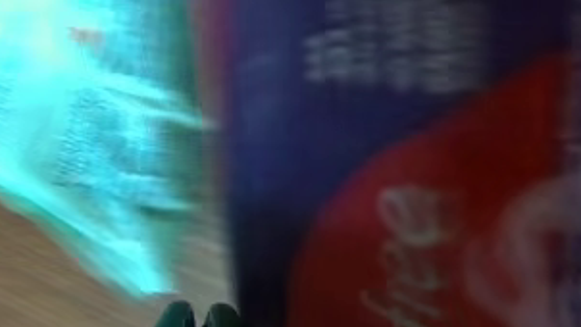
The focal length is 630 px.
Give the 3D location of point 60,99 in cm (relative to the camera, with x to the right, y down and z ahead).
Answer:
(-4.2, -1.2, 11.0)

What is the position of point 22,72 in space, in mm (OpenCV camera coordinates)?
(-50, -17, 110)

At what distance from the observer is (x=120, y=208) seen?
4.45 inches

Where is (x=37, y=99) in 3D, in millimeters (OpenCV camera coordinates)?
(-47, -12, 111)

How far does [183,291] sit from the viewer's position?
0.511ft

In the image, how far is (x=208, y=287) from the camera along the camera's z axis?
153 mm

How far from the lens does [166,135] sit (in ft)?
0.355

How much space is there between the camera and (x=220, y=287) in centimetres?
15.2

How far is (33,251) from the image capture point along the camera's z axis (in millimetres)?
168

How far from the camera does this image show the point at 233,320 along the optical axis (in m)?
0.087

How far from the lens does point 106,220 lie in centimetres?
11.4

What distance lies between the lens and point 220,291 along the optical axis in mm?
152

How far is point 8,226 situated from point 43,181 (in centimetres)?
6.5
